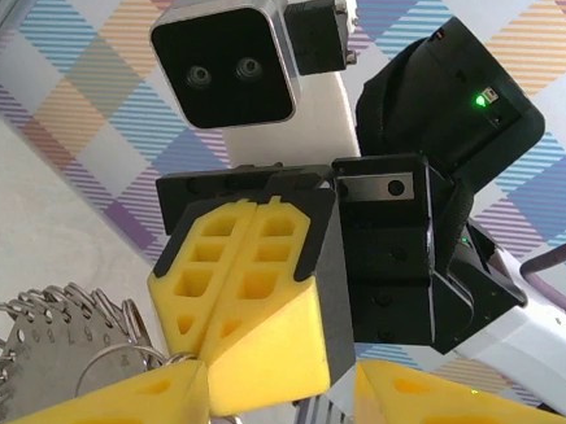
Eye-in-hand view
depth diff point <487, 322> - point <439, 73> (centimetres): 5.7
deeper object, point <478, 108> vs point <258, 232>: point <478, 108>
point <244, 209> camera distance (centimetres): 16.4
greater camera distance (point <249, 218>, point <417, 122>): point <417, 122>
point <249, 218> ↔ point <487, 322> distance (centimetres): 18.1
